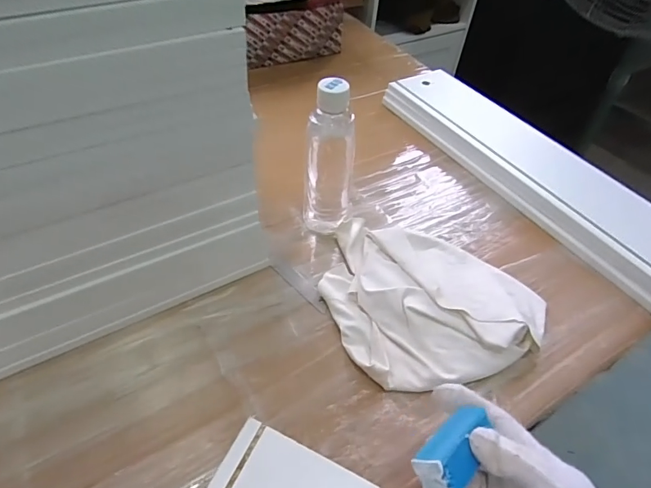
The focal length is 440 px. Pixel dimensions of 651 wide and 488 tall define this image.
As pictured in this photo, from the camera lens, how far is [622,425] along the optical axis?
1156 mm

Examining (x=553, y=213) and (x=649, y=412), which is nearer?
(x=553, y=213)

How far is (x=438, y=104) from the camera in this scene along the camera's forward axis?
0.73 meters

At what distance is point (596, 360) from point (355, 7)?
0.95 m

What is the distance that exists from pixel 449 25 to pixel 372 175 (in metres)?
0.81

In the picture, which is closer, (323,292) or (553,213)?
(323,292)

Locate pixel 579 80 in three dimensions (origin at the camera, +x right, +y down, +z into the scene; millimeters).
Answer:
(704, -452, 1222)

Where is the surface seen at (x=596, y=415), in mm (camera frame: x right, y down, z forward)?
(722, 456, 1175)

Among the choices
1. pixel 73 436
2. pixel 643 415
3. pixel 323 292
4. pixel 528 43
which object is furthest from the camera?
pixel 528 43

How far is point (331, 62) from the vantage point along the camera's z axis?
88.3 cm

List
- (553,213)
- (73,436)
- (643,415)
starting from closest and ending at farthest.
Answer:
(73,436), (553,213), (643,415)

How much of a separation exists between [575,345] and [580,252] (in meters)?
0.14

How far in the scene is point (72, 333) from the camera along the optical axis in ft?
1.43

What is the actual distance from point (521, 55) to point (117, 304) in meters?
1.34

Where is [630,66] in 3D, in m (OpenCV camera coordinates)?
(0.764, -0.445, 1.106)

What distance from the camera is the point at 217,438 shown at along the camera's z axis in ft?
1.27

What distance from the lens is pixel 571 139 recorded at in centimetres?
132.2

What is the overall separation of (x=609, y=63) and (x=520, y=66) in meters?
0.28

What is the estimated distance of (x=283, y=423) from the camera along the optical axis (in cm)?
40.2

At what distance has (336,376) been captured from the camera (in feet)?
1.43

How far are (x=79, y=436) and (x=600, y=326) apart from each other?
1.747ft

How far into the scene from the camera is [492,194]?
62.9cm
